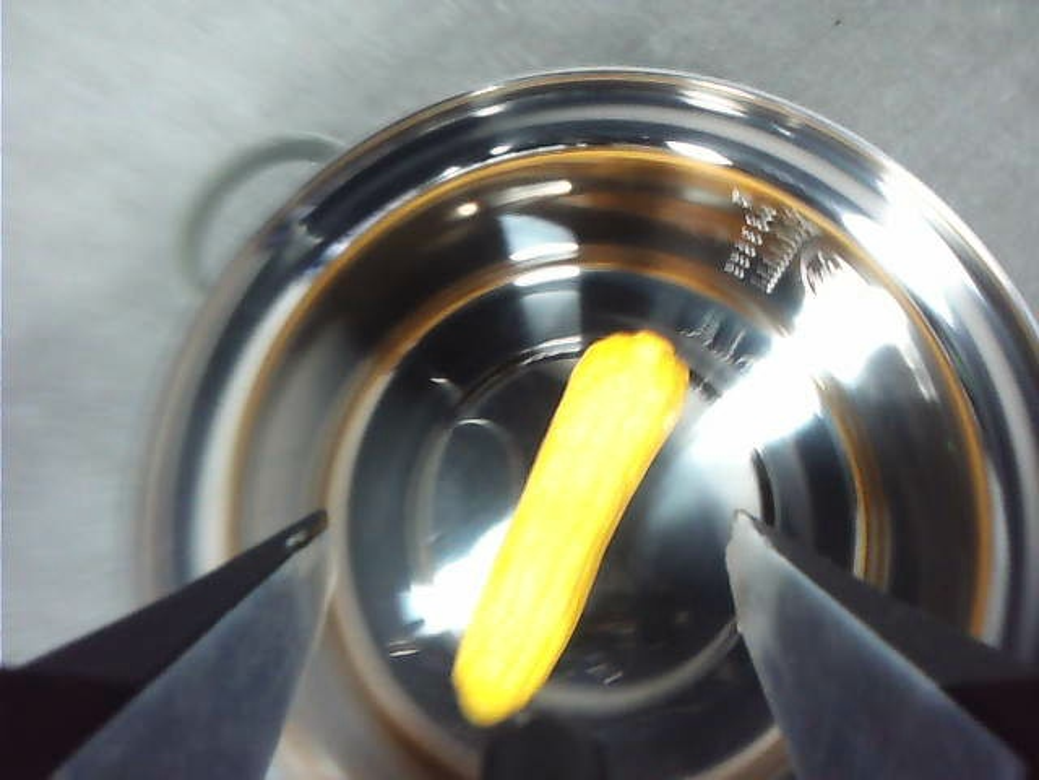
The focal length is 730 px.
If you measured from the camera, would the steamer at (210, 408) or the yellow corn at (577, 502) be closer? Tell me briefly.

Pretty sure it's the steamer.

Looking at the yellow corn at (577, 502), how wide is it, in cm? Tell me briefly.

About 3 cm, judging by the image.

Let me know the length of the yellow corn at (577, 502). Use cm. Tell me briefly.

Around 14 cm, longest side.

